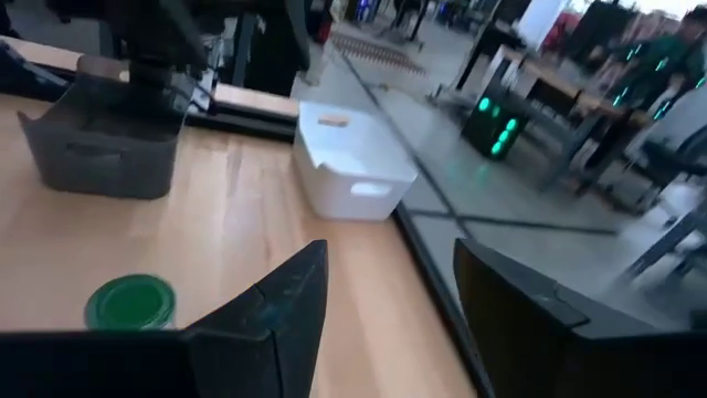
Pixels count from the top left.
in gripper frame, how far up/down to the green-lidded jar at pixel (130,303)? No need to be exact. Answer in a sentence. In the tool frame, the vertical correction needed to align with the green-lidded jar at pixel (130,303) is 7 centimeters down.
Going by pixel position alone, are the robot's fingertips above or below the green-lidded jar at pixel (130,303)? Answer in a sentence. In the image, the robot's fingertips are above the green-lidded jar at pixel (130,303).
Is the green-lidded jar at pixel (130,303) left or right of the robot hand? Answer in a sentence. Measured against the claw, the green-lidded jar at pixel (130,303) lies left.
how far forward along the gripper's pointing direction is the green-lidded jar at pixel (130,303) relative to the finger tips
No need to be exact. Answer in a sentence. Moving straight along its axis, the tool tip reaches the level of the green-lidded jar at pixel (130,303) after 7 centimeters.
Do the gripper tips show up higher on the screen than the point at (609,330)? Yes.
